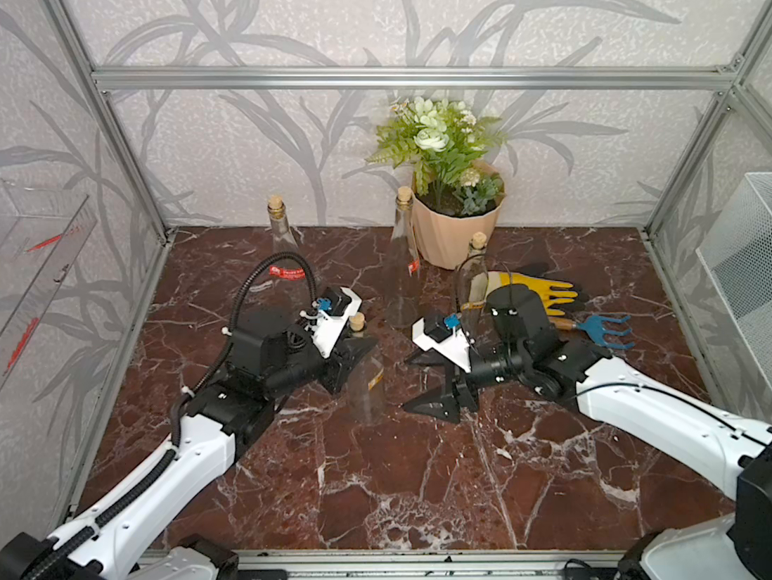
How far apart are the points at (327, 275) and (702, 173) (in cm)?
83.3
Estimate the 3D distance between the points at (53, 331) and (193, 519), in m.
0.402
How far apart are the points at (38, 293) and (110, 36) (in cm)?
51.4
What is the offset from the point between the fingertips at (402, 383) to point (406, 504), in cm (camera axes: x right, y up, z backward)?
0.9, -21.3, -8.7
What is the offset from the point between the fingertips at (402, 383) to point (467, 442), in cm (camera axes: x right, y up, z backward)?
12.0, -13.6, -15.6
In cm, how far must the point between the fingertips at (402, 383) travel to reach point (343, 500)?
24.8
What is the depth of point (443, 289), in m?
1.113
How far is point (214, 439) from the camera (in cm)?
54.5
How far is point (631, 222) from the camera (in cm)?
127.3
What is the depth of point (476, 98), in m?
1.027
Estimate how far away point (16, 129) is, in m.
0.804
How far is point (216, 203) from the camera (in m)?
1.216
